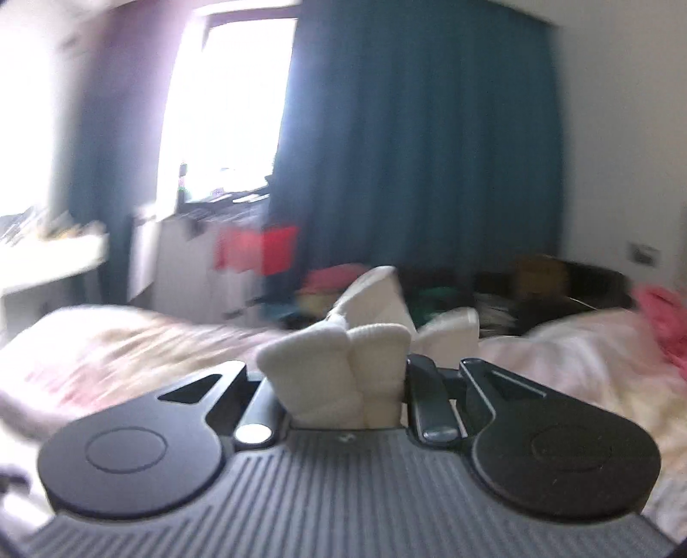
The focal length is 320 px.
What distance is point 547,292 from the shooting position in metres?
1.32

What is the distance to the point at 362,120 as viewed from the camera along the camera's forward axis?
1.52m

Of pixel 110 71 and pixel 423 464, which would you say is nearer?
pixel 423 464

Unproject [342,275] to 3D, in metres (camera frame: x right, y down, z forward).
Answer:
(-0.029, 0.049, 1.408)

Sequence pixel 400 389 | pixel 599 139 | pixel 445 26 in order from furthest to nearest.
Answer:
pixel 445 26, pixel 599 139, pixel 400 389

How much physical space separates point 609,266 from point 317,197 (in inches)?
62.56

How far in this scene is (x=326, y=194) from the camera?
155.3cm

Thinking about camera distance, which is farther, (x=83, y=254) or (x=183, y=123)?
(x=183, y=123)

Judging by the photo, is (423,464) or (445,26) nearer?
(423,464)

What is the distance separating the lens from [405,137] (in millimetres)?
1526

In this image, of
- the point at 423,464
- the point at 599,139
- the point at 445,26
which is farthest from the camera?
the point at 445,26

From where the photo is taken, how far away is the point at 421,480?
0.144ft

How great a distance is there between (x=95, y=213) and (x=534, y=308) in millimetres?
2509

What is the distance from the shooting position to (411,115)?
4.968 feet

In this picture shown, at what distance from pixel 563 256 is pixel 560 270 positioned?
1.208ft

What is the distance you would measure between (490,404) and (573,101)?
215.1 centimetres

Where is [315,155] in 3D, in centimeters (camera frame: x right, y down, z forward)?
(-17.0, -54.8, 153.5)

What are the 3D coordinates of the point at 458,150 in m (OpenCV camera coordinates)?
(0.566, -0.592, 1.528)

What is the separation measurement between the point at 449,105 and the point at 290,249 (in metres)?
1.13

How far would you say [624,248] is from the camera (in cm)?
117.3

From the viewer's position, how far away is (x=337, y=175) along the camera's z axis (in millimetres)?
1545

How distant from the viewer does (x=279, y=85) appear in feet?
4.94

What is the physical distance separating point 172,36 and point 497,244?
2.41 metres
